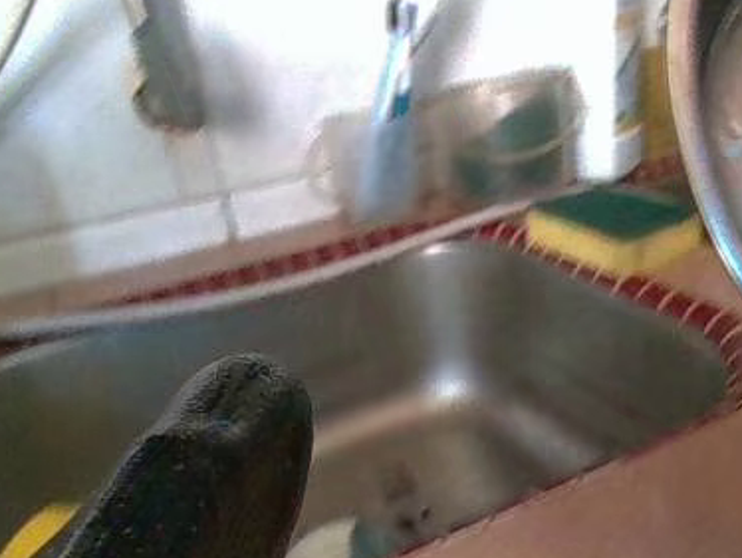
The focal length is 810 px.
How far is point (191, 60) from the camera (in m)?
0.553
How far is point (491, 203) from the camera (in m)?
0.592
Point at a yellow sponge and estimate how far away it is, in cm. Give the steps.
Location: (621, 233)
Edges: (529, 214), (692, 248)
Apparent size = sqrt((692 - 529)^2 + (248 - 214)^2) = 167 px
Actual size: about 10.8 cm
Depth = focal length * actual size / apparent size = 810 * 10.8 / 167 = 52.4 cm
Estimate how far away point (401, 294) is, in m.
0.591
